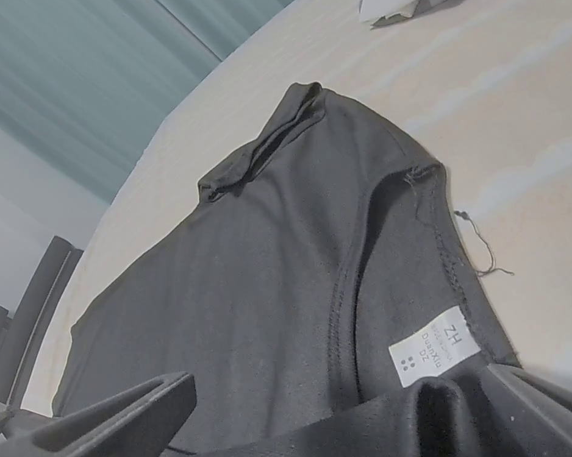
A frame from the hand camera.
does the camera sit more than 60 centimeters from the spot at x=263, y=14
Yes.
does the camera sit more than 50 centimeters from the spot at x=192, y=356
No.
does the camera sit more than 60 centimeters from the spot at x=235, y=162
No.
